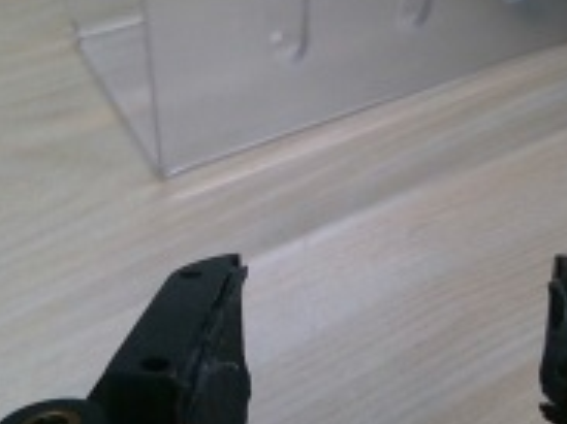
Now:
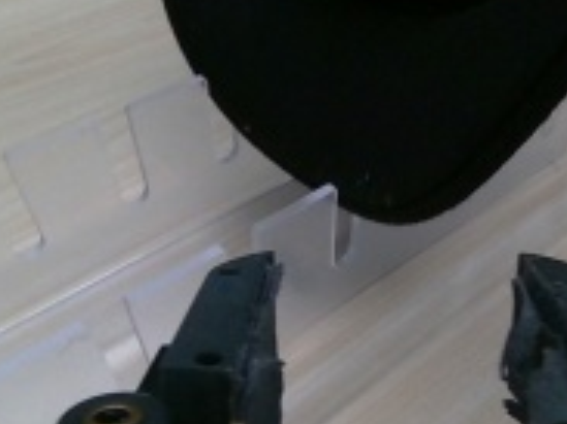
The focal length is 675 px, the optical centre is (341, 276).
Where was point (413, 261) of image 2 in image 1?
out of view
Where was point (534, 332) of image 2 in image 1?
on the gripper
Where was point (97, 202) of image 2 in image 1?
out of view
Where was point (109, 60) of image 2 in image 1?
out of view
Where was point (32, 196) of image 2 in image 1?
out of view
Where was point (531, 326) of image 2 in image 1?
on the gripper
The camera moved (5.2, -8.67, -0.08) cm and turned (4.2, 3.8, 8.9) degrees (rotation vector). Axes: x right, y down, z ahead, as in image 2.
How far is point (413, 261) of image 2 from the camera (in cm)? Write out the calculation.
Match in image 1: out of view, so can't triangulate
Depth by eye ≈ 27.1 cm
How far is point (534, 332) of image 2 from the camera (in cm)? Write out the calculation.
Match in image 1: it moves with the camera, so can't triangulate
Depth by eye ≈ 10.4 cm
